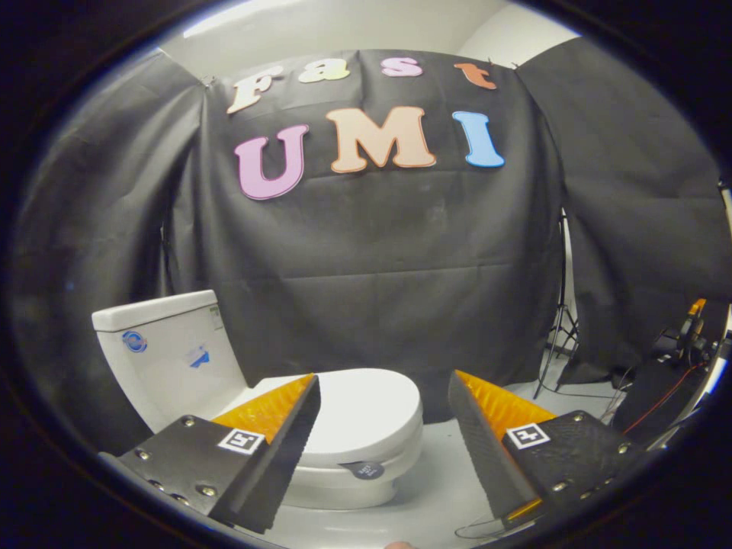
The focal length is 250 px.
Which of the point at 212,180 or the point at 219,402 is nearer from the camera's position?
the point at 219,402

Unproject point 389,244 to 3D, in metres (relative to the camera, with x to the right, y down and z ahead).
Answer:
(0.074, -0.112, 0.797)

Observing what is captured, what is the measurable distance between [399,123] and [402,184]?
293mm

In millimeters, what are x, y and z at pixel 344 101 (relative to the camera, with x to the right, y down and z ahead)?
(-105, -792, 760)

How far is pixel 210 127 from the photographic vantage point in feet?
2.578

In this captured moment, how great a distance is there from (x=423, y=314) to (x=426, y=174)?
0.545m

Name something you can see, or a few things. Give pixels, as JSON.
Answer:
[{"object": "white ceramic toilet", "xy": [318, 450]}, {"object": "boxy white tank", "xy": [169, 354]}, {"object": "pale floor", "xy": [440, 487]}]

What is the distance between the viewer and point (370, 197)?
796 millimetres

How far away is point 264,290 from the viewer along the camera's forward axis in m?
0.826

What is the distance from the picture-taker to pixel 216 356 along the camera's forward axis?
0.512 m

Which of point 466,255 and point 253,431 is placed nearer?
point 253,431

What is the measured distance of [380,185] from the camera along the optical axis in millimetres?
790

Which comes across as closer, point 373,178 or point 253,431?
point 253,431

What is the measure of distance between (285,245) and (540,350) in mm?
1111

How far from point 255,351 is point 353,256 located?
54.7 cm

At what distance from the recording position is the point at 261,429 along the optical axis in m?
0.075

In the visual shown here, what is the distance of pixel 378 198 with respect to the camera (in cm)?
79.4

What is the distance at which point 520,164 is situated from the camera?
0.711 metres
